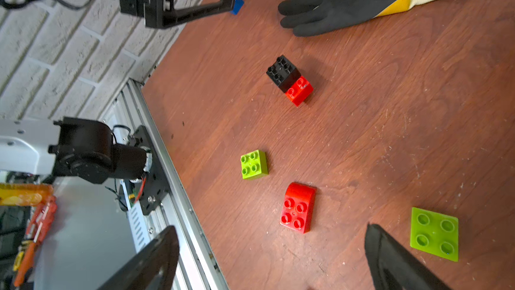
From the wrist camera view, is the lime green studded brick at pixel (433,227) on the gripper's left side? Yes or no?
no
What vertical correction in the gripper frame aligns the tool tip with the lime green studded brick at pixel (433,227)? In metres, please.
down: 0.060 metres
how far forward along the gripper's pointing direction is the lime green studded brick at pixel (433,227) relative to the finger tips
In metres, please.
~0.052 metres
